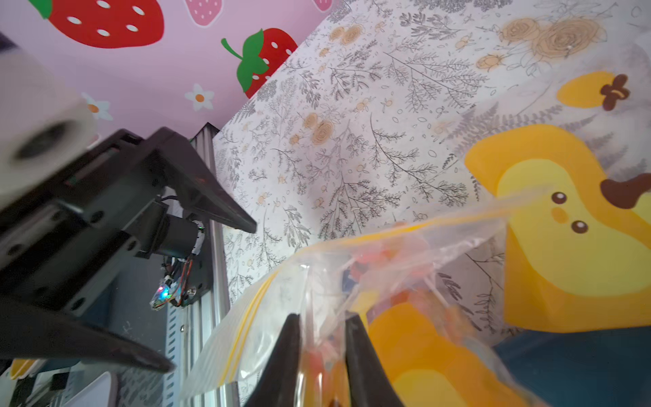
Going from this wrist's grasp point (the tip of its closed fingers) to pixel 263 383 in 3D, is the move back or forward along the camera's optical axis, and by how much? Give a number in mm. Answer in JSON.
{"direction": "back", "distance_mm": 33}

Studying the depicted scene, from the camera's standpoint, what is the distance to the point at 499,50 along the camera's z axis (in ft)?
0.788

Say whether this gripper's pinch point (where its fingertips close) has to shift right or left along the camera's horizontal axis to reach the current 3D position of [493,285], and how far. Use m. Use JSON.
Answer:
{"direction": "right", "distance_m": 0.133}

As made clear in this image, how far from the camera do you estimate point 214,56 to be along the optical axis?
1.645 ft

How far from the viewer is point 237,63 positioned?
0.525 m

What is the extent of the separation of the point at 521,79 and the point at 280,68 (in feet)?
1.368

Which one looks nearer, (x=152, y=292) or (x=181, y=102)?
(x=152, y=292)

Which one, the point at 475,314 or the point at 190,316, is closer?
the point at 475,314

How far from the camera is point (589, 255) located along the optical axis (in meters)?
0.135

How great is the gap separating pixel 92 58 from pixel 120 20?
0.092 meters

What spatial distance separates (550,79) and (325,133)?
24.4cm

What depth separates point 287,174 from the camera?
0.358 m

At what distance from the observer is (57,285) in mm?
108

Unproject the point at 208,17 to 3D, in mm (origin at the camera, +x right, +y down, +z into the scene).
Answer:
(-224, -337, 452)

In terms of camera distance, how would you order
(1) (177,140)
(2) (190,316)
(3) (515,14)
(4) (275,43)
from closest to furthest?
(1) (177,140)
(3) (515,14)
(2) (190,316)
(4) (275,43)

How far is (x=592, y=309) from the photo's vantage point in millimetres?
129

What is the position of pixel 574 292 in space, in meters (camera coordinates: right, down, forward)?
(0.149, 0.051, 0.134)

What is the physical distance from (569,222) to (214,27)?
0.600m

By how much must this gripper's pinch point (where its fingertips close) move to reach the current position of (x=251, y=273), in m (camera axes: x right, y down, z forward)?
(-0.100, 0.048, 0.229)

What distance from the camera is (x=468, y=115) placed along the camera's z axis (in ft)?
0.770

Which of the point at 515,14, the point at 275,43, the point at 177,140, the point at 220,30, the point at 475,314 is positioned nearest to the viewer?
the point at 177,140

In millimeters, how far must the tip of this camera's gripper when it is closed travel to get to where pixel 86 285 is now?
121

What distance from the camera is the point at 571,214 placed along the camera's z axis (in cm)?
14.4

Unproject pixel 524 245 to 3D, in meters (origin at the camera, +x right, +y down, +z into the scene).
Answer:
(0.136, 0.029, 0.153)

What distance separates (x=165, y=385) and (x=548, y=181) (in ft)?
1.624

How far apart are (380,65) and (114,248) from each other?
0.351m

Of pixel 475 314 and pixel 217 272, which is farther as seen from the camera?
pixel 217 272
